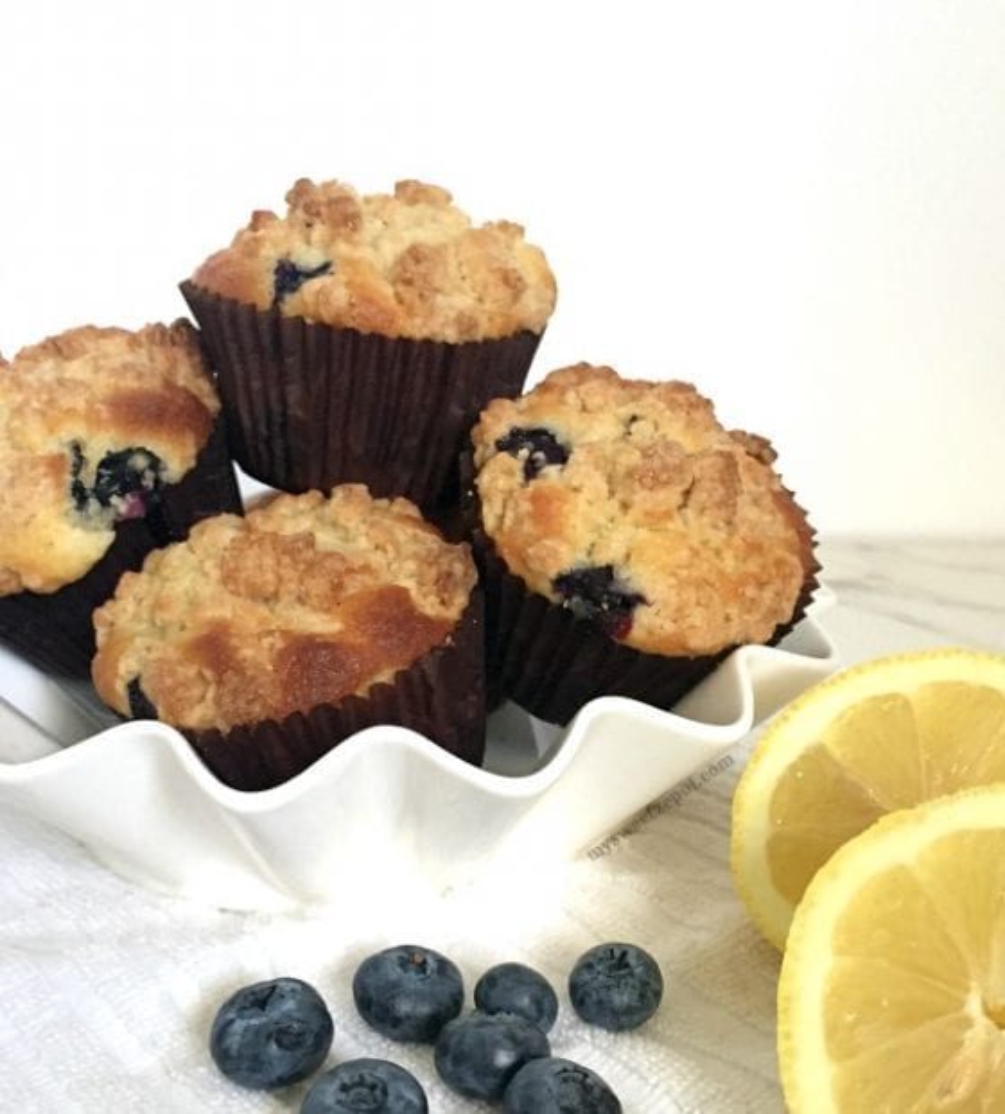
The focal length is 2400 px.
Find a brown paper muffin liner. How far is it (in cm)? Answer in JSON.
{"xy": [350, 400], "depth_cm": 45.0}
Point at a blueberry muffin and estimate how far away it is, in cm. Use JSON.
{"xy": [298, 635], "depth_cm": 40.6}
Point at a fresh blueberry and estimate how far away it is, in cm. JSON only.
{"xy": [271, 1034], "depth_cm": 37.9}
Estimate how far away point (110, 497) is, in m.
0.435
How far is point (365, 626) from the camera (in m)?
0.408
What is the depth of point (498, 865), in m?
0.432
